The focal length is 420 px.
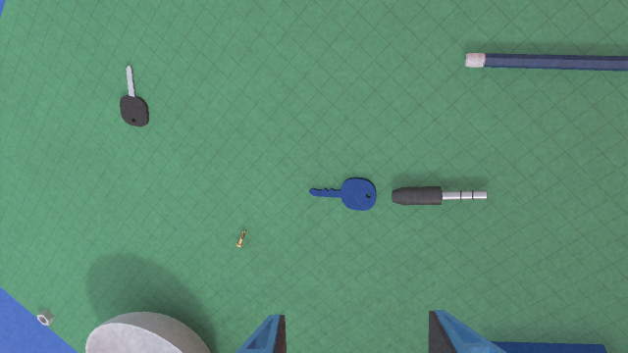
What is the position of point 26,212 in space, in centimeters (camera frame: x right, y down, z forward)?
(-30.5, 3.8, 44.4)

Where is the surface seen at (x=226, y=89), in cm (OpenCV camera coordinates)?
(-6.6, -6.5, 31.3)

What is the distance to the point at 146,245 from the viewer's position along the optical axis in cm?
41.0

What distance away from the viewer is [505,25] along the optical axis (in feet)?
0.793

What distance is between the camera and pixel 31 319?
1997mm

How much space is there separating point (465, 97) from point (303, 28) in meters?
0.114

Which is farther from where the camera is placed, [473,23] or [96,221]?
[96,221]

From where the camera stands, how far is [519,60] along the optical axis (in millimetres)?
240

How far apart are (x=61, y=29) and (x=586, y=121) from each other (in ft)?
1.261

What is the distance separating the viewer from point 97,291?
46.5cm

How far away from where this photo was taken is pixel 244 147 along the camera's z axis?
32.9cm

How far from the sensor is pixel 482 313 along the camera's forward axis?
0.327m

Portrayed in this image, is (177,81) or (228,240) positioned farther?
(228,240)

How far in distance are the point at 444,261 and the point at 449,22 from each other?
17.2cm

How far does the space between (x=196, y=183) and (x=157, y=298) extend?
15.9 cm

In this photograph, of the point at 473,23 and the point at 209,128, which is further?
the point at 209,128

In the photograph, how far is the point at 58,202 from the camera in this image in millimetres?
423
